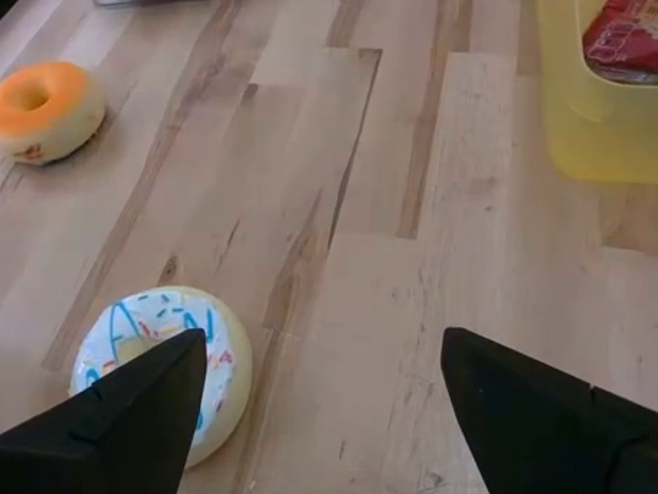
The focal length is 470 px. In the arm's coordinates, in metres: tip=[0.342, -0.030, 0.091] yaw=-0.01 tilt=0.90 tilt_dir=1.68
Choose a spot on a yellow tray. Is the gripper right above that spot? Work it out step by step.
Yellow tray: at (640, 137)
Spot straight below the gripper: (343, 435)
Error right in the picture ≈ 0.144 m
Error up in the picture ≈ 0.117 m
Picture right, in the arm's axes = (cos(yaw), sin(yaw)) = (cos(-0.01), sin(-0.01)) = (1.000, -0.010)
Picture up, in the arm's axes = (-sin(yaw), cos(yaw)) = (0.010, 1.000)
Move = error right × picture right + error up × picture up = 0.144 × (1.000, -0.010) + 0.117 × (0.010, 1.000) = (0.145, 0.116) m
New position = tip + move = (0.342, -0.030) + (0.145, 0.116) = (0.487, 0.086) m
Length of the move = √(0.145² + 0.116²) = 0.186 m
Lined up (within 0.02 m)? 0.186 ≥ 0.02, so no
